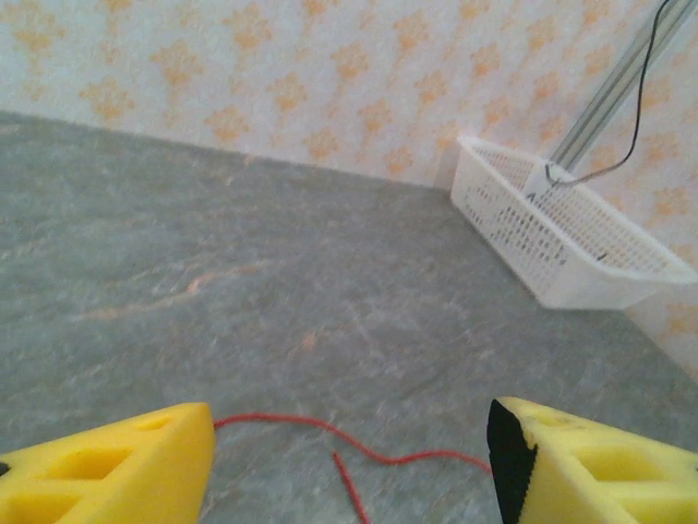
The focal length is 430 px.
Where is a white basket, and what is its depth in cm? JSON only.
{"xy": [575, 250], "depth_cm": 50.9}
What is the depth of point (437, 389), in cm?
39.6
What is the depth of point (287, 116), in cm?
60.2
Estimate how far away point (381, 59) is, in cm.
59.6
